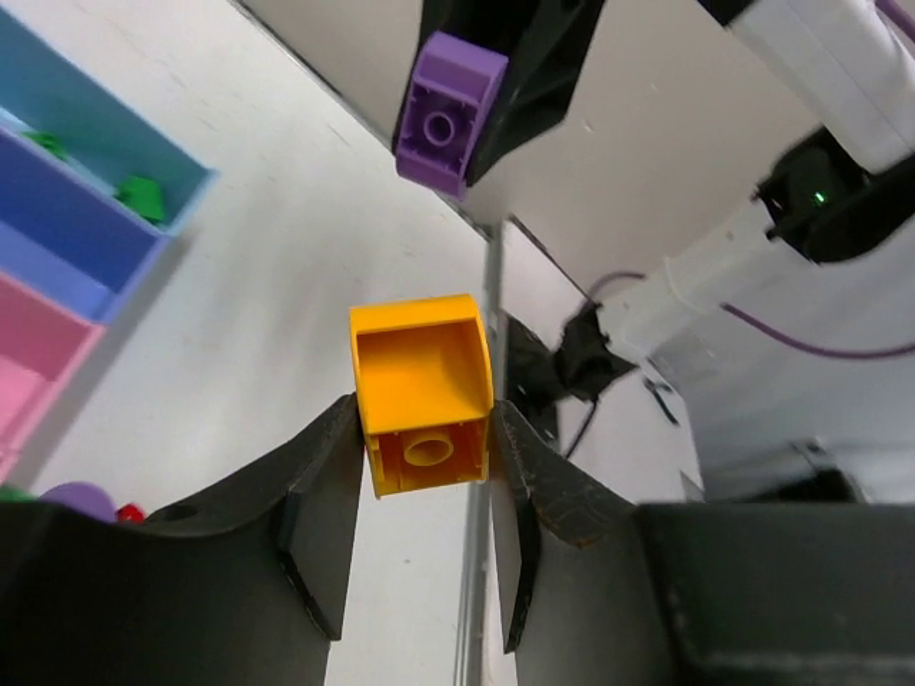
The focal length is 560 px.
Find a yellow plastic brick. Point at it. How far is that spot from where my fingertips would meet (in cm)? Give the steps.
Where the fingertips would meet: pixel (426, 411), depth ≈ 14.9 cm
Yellow plastic brick: pixel (419, 389), depth ≈ 13.7 cm
Forward = object depth - fingertip depth = 13.7 - 14.9 = -1.2 cm
Right of the fingertips ≈ -0.1 cm
Down from the fingertips ≈ -0.7 cm
Total distance = √(forward² + right² + down²) = √((-1.2)² + (-0.1)² + (-0.7)²) = 1.4 cm
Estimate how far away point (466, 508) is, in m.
0.55
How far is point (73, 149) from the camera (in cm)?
37.8
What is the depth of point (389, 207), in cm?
66.1
